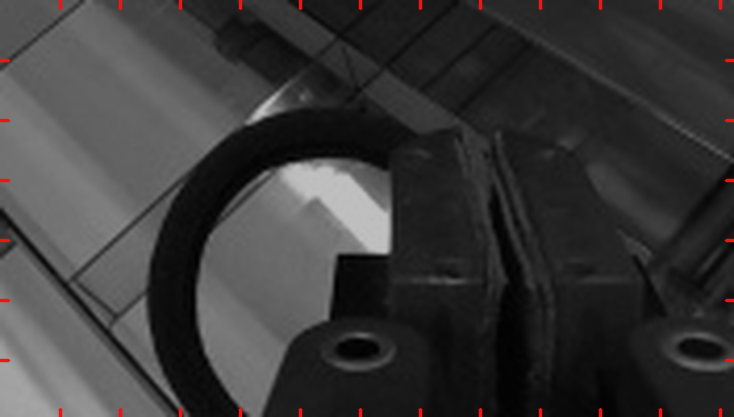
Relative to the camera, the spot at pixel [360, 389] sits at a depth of 2.6 in.
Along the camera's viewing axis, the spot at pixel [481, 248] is 3.3 in out.
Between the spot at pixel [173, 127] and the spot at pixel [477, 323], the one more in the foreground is the spot at pixel [477, 323].
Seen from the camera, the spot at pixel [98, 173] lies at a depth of 9.3 in.
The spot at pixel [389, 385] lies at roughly 2.7 in from the camera.
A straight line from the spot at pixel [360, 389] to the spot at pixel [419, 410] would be 0.2 in long.
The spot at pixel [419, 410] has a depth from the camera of 2.6 in.
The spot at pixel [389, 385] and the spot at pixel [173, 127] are 7.2 in apart.
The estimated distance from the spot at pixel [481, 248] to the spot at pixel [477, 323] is 0.3 in.
